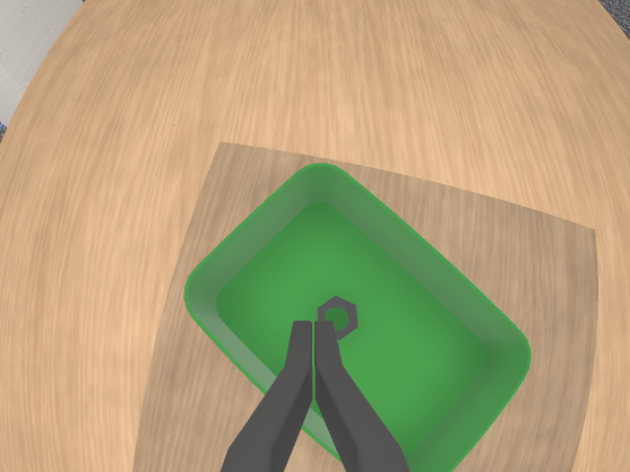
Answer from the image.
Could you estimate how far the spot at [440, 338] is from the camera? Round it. 21 centimeters.
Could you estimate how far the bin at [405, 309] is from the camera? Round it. 22 centimeters.
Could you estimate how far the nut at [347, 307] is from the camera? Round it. 21 centimeters.
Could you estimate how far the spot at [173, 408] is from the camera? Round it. 20 centimeters.
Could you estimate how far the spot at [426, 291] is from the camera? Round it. 22 centimeters.
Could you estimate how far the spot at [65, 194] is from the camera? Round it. 26 centimeters.
